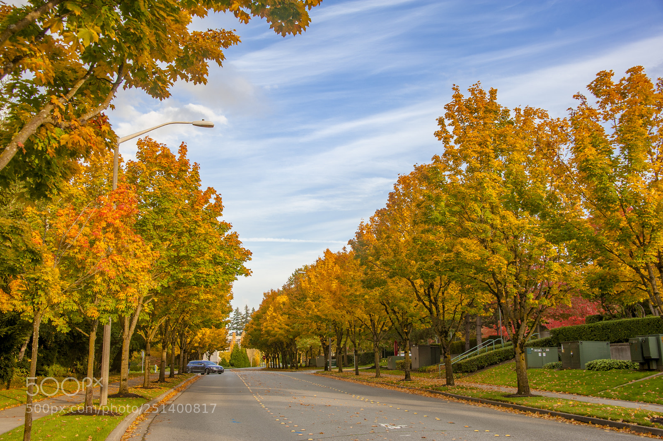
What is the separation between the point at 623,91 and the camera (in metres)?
13.1

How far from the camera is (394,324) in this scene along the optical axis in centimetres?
2884

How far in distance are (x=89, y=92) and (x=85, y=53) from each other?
0.48 metres

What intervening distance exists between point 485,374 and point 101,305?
2224 centimetres

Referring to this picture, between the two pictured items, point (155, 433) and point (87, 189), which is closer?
point (155, 433)

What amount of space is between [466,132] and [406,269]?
788 centimetres

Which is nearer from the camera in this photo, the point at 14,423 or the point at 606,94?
the point at 14,423

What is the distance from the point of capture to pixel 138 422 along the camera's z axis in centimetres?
1217

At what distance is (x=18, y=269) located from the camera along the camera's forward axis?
7070 millimetres

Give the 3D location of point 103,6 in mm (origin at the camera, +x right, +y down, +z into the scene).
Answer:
(-2418, -2270, 4758)

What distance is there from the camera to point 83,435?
9.09 meters

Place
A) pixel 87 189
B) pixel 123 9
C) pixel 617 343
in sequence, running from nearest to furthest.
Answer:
pixel 123 9 < pixel 87 189 < pixel 617 343

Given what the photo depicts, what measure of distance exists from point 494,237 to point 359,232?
14.8 m

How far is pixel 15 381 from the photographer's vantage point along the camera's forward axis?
64.0 feet

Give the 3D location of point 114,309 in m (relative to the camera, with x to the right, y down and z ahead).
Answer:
(-6.01, 2.47, 12.43)

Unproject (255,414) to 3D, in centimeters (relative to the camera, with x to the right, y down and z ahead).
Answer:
(-227, 584, 1348)

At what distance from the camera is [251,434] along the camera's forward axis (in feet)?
33.0

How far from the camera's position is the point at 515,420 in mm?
12164

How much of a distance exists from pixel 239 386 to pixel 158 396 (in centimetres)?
876

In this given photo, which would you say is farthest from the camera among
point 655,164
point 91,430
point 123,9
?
point 655,164

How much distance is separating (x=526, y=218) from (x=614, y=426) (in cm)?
729

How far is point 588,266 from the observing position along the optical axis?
1563cm
